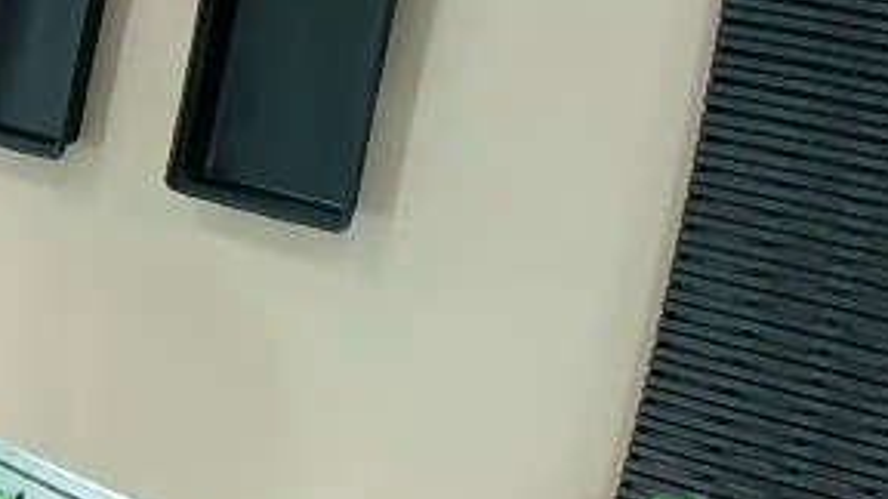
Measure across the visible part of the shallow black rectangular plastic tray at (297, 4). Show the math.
Physical size: about 12.2 cm
Opposite edges: (194, 42), (376, 77)
Size in pixels = sqrt((376 - 194)^2 + (77 - 42)^2) = 185 px
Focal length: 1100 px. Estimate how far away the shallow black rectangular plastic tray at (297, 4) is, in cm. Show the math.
Depth = focal length * physical size / size in pixels = 1100 * 12.2 / 185 = 72.5 cm
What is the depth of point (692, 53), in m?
0.577
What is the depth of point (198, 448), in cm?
72.9
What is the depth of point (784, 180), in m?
0.531
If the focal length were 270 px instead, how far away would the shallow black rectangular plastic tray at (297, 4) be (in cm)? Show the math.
Depth = focal length * physical size / size in pixels = 270 * 12.2 / 185 = 17.8 cm
